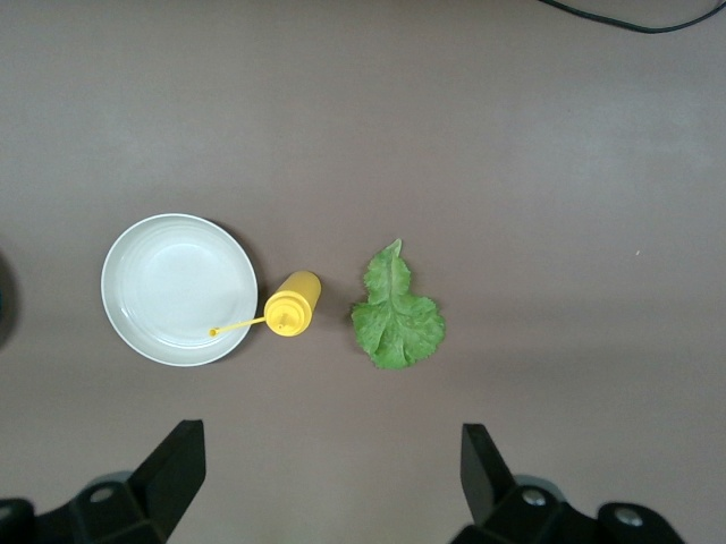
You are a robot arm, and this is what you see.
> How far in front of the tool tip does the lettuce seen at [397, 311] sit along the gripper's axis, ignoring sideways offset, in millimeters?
401 mm
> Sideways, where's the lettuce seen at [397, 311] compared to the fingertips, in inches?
right: 2.2 in
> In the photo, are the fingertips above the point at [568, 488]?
yes
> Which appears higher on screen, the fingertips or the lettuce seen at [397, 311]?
the lettuce seen at [397, 311]
